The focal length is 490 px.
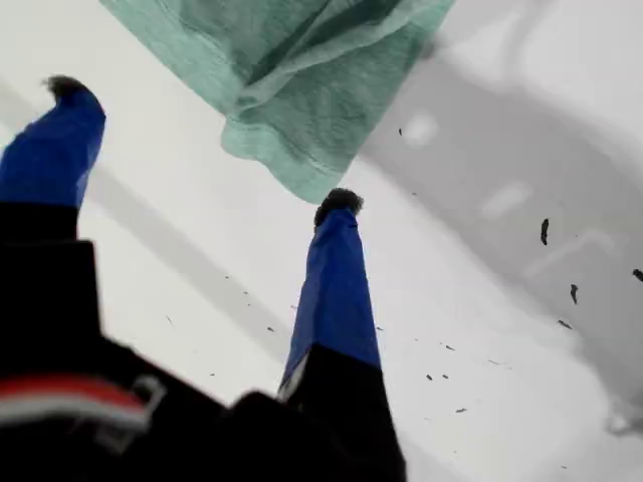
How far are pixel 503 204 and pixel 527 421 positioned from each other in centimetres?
11.9

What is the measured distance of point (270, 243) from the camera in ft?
0.708

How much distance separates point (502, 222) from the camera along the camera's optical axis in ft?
0.552

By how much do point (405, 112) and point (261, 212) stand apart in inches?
3.04

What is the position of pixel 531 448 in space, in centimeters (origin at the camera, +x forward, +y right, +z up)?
(23.9, 10.3, -10.0)

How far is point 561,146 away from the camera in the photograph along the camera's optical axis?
0.146 metres

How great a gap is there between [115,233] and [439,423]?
192 millimetres

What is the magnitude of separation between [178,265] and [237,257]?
0.039 m

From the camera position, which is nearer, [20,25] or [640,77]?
[640,77]

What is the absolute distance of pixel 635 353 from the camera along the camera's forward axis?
18.2 centimetres

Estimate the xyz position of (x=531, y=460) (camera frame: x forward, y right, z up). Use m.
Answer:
(0.245, 0.105, -0.108)

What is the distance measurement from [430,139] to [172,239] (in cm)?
13.7

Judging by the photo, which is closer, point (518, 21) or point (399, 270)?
point (518, 21)

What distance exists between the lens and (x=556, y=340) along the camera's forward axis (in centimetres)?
19.2

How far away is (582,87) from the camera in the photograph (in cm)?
13.4

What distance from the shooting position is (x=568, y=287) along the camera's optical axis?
17.6cm

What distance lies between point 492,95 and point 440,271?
0.236 ft

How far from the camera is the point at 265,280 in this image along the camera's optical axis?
0.234 m

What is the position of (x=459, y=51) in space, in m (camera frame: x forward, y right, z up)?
(0.140, 0.040, 0.054)

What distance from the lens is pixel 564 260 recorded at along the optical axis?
16.9cm

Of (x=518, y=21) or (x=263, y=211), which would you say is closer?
(x=518, y=21)
